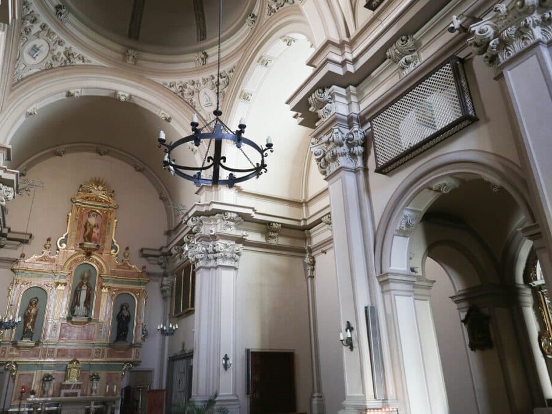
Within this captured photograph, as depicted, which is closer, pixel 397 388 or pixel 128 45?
pixel 397 388

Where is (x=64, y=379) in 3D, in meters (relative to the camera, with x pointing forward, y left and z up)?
(11.57, 5.60, -4.58)

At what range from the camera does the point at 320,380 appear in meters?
10.5

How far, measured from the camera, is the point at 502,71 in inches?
173

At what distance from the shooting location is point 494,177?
15.2 feet

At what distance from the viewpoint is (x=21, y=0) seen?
8155 millimetres

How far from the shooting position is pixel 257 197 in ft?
37.5

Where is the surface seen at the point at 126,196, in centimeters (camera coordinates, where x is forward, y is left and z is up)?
(1428, 488, 35)

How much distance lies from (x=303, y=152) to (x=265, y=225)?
7.66ft

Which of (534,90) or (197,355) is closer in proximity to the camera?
(534,90)

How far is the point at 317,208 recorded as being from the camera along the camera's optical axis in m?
11.6

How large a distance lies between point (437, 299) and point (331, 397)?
11.2 ft

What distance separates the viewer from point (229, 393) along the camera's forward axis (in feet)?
30.3

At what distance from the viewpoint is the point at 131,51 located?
11.4 meters

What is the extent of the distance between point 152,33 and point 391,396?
10.3m

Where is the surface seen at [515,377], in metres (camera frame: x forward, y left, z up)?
(6.94, -3.71, -2.64)

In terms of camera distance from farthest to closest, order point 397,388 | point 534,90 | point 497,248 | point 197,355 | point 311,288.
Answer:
1. point 311,288
2. point 197,355
3. point 497,248
4. point 397,388
5. point 534,90

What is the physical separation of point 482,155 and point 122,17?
9674mm

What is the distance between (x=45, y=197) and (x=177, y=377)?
21.6ft

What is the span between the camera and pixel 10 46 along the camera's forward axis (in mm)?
9342

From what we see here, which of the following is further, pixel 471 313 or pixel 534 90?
pixel 471 313

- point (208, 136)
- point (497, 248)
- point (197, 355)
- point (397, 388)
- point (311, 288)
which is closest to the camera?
point (397, 388)

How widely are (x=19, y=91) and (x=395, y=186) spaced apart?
8.87 m
